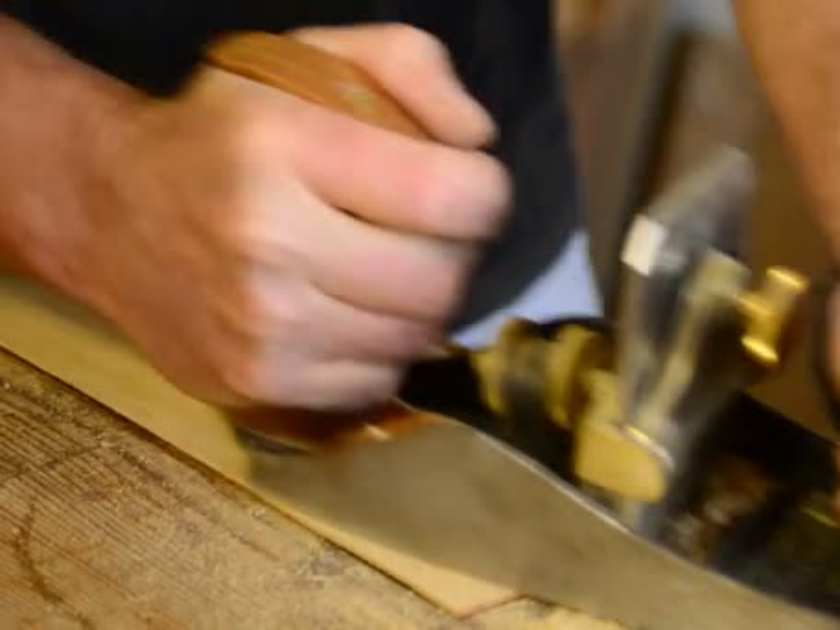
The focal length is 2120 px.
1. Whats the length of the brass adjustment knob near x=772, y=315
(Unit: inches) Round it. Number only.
1
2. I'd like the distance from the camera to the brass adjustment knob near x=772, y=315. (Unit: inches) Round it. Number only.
22
